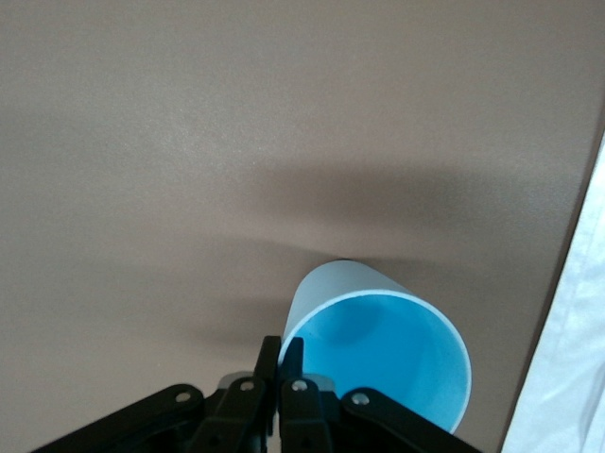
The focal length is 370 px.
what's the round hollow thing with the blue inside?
a cup
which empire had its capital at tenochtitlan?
the aztec empire
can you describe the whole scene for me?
a black two-fingered gripper reaches in from the bottom of the view, right by a cup that's pale outside and blue inside. the surface behind it is plain and greyish brown with some soft shadows. along the right side there's a strip of something white and slightly wrinkled.
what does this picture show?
a black robot gripper is next to a light cup with a bright blue inside, over a plain greyish-brown surface.
Estimate the distance from the camera to the cup @ (378, 349).
204 millimeters
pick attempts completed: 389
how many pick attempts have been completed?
389 pick attempts have been completed.
